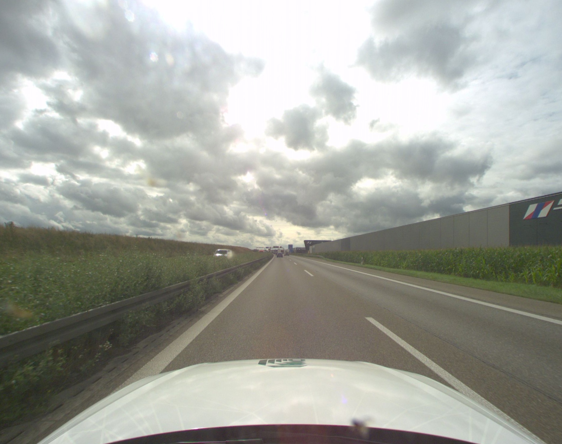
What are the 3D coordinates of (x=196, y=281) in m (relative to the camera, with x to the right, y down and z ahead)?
(-2.39, 1.66, 7.97)

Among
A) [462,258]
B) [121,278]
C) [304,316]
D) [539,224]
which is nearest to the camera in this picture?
[121,278]

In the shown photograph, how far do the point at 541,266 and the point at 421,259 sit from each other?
39.9 feet

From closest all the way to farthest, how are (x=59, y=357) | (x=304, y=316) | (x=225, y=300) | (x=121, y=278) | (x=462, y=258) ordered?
(x=59, y=357) → (x=121, y=278) → (x=304, y=316) → (x=225, y=300) → (x=462, y=258)

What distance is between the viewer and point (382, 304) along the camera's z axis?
8185mm

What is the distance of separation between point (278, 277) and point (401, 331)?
502 inches

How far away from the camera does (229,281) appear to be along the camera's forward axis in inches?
535

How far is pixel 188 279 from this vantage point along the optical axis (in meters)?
8.04

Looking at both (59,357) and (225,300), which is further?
(225,300)

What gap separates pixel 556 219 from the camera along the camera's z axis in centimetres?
6176

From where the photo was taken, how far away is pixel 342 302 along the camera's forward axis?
8577 mm

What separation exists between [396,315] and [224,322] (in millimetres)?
4064

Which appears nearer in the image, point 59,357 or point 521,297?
point 59,357

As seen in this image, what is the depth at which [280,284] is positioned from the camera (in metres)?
13.4

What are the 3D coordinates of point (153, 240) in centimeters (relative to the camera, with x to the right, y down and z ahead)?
(-2798, 410, 6284)

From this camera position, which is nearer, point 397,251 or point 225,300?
point 225,300

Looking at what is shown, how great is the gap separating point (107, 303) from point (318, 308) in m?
5.14

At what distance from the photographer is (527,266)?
1539 cm

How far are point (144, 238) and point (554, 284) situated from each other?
62.8 metres

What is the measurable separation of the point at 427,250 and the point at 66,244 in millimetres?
40878

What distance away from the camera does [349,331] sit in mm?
5282

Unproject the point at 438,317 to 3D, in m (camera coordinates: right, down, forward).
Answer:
(3.58, 2.16, 6.41)

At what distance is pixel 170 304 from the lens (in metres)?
6.44
